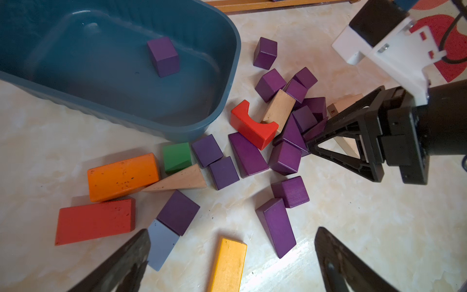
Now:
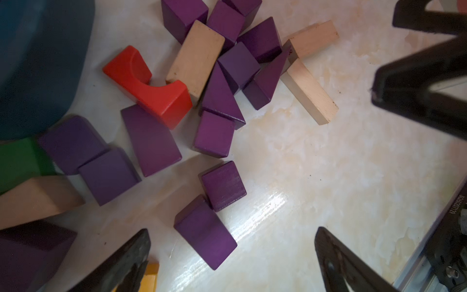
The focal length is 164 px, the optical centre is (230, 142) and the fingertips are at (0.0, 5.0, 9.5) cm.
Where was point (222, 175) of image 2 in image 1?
[294, 184]
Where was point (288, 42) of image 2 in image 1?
[331, 105]
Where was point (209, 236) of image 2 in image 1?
[281, 227]
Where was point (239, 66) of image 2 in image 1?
[304, 117]
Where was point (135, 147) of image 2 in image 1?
[238, 157]
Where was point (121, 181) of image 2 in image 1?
[231, 176]
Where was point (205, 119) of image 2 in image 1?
[284, 146]
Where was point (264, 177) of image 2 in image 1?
[315, 196]
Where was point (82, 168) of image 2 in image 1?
[211, 164]
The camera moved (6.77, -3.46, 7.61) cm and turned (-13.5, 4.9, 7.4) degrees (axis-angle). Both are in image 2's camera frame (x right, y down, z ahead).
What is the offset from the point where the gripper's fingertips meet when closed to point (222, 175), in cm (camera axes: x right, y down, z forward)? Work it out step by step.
In image 1: (294, 184)
Lens distortion: small
With the camera's turn undone = (294, 184) rotated by (13.5, -4.9, -7.4) degrees = (279, 137)
Shift in x = 279 - 222 = 57 px
Pixels from centre = 279 - 230 = 49 px
Depth = (focal length * move right - pixels from centre * move ahead) / shift = (164 * 6.77 - 49 * 7.61) / 57 = (1110.28 - 372.89) / 57 = 737.39 / 57 = 12.9 cm
Right of the camera ~ -0.7 cm
Down from the camera ~ 2.4 cm
From the fingertips = (right, down, depth) - fingertips = (-0.7, 2.4, 12.9) - (0.0, 5.0, 9.5) = (-0.7, -2.6, 3.4) cm
Between the fingers? no
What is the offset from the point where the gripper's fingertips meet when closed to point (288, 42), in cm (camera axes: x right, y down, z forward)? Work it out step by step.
In image 1: (331, 105)
Lens distortion: small
With the camera's turn undone = (331, 105) rotated by (13.5, -4.9, -7.4) degrees = (313, 51)
Shift in x = 313 - 288 = 25 px
Pixels from centre = 313 - 230 = 83 px
Depth = (focal length * move right - pixels from centre * move ahead) / shift = (164 * 6.77 - 83 * 7.61) / 25 = (1110.28 - 631.63) / 25 = 478.65 / 25 = 19.1 cm
Right of the camera ~ 6.7 cm
Down from the camera ~ -10.9 cm
From the fingertips = (right, down, depth) - fingertips = (6.7, -10.9, 19.1) - (0.0, 5.0, 9.5) = (6.7, -15.9, 9.6) cm
Between the fingers? no
